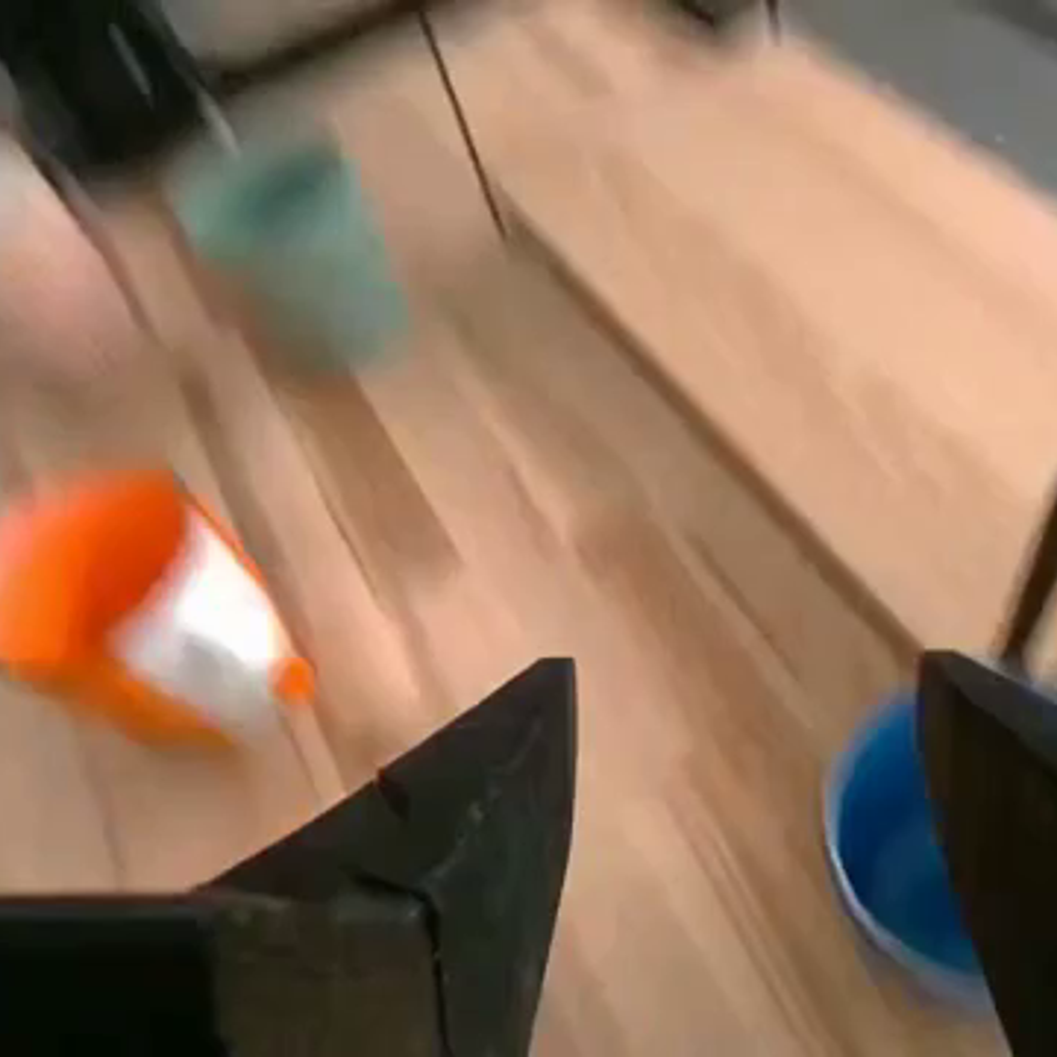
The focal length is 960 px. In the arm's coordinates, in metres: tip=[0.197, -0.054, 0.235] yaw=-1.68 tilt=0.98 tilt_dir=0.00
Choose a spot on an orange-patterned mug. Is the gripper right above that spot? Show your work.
Orange-patterned mug: pixel (130, 568)
Where the gripper would land: (817, 1018)
Gap right in the image: about -0.253 m
Gap up in the image: about 0.155 m
Image right, in the arm's axes = (cos(yaw), sin(yaw)) = (cos(-1.68), sin(-1.68)) = (-0.109, -0.994)
Image up, in the arm's axes = (-sin(yaw), cos(yaw)) = (0.994, -0.109)
Move = gap right * image right + gap up * image up = -0.253 * (-0.109, -0.994) + 0.155 * (0.994, -0.109) = (0.182, 0.235) m
Goal = tip + move = (0.197, -0.054) + (0.182, 0.235) = (0.379, 0.181) m
Distance to move = sqrt(0.182^2 + 0.235^2) = 0.297 m
Lined up (within 0.02 m)? 0.297 >= 0.02, so no
